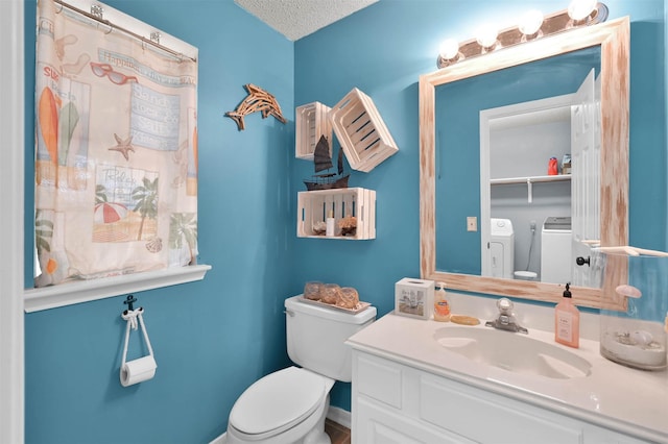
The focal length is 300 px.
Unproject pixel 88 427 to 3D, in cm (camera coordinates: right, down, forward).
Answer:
(-92, 77, 112)

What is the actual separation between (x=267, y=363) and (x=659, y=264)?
181cm

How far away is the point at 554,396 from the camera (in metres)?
0.78

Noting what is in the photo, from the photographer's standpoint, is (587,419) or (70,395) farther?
(70,395)

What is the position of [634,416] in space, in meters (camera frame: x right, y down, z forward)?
(0.70, 0.46, 0.71)

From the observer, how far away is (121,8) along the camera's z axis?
121cm

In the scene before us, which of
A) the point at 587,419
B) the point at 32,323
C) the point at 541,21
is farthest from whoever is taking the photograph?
the point at 541,21

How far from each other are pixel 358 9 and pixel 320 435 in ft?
7.59

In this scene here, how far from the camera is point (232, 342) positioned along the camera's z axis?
5.35 feet

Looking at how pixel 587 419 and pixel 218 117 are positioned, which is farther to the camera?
pixel 218 117

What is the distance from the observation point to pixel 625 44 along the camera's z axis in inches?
41.7

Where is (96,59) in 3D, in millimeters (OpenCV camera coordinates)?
(-893, -611, 1136)

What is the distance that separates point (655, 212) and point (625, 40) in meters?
0.61

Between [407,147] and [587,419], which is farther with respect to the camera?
[407,147]

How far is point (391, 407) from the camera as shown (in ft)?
3.42

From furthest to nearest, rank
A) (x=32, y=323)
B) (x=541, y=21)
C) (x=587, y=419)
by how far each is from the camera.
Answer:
(x=541, y=21)
(x=32, y=323)
(x=587, y=419)

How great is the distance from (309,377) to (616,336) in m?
1.24

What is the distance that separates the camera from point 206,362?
59.4 inches

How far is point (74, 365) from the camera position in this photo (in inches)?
43.3

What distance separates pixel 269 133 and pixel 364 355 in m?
1.37

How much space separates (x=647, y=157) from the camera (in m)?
1.05

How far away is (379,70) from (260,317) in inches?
61.6

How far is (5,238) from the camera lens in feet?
0.92
